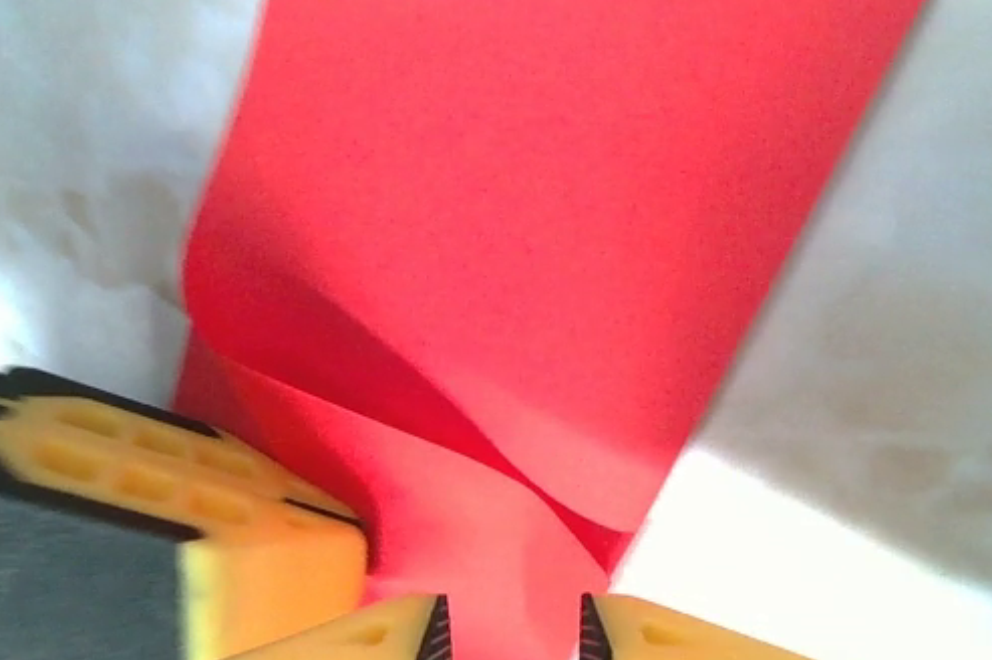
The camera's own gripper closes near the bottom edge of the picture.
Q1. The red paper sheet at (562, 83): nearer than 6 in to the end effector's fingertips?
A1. Yep.

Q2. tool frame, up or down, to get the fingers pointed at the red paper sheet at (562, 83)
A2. Up.

